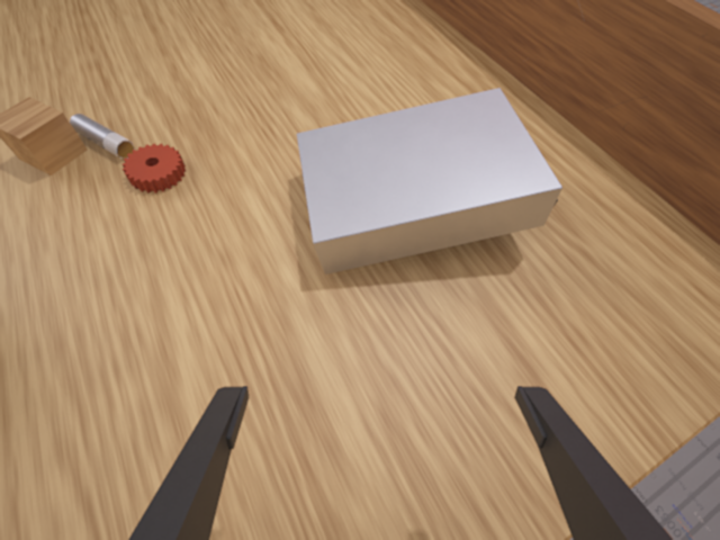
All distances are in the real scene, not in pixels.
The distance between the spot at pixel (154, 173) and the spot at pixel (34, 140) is 7.6 cm.
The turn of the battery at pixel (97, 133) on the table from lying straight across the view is 32°.
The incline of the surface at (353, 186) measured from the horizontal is 10°.
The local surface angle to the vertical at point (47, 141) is 0°.
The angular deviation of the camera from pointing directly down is 32°.
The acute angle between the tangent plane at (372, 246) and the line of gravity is 0°.
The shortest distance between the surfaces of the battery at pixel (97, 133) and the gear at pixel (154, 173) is 0.9 cm.
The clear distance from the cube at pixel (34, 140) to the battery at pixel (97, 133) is 0.5 cm.
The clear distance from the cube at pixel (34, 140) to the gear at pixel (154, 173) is 4.1 cm.
